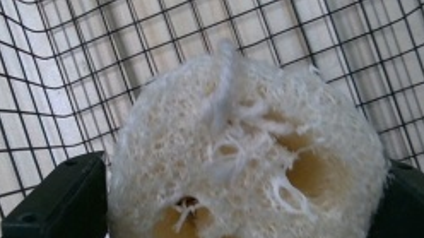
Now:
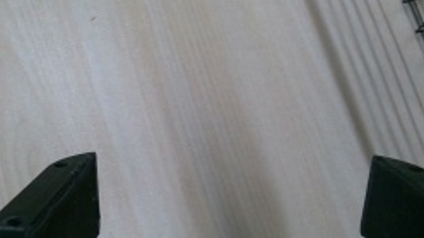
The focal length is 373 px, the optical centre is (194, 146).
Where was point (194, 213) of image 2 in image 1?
out of view
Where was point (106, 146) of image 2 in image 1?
out of view
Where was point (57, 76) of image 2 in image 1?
out of view
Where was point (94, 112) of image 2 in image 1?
out of view
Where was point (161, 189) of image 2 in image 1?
out of view
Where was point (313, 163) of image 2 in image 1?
out of view
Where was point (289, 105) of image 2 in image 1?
out of view
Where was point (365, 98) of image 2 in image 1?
out of view
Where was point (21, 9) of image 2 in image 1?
out of view
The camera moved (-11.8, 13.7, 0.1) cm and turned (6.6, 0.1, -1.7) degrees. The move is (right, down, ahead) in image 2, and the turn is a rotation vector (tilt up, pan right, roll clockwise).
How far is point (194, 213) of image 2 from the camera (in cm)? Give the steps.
In image 1: out of view, so can't triangulate
Estimated depth ≈ 15.8 cm
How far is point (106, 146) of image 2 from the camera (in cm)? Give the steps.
In image 1: out of view, so can't triangulate
Estimated depth ≈ 16.4 cm
